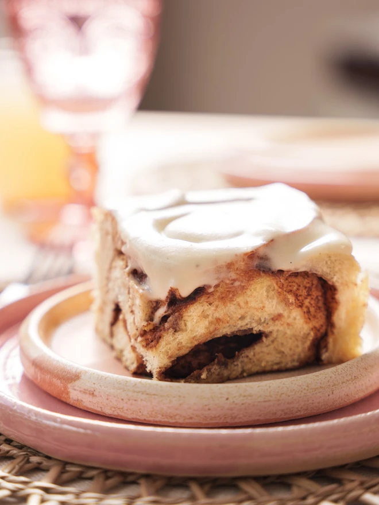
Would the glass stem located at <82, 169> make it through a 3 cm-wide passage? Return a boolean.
true
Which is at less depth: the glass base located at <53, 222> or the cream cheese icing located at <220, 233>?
cream cheese icing
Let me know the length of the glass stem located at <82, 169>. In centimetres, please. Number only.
4.3
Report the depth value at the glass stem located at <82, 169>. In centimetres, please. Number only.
59.8
